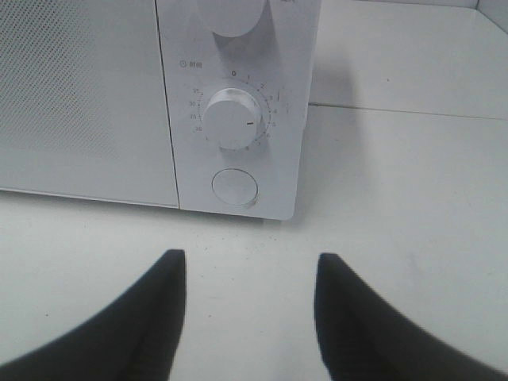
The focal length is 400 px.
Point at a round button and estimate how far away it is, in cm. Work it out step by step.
Pixel: (233, 186)
Edge pixels: (212, 187), (257, 187)
Size in the image = 257 - 212 = 45 px
Real size ~ 3.4 cm
Distance from the camera = focal length * real size / size in the image = 400 * 3.4 / 45 = 30.2 cm
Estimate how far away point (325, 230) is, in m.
0.329
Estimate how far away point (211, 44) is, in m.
0.236
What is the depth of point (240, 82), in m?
0.248
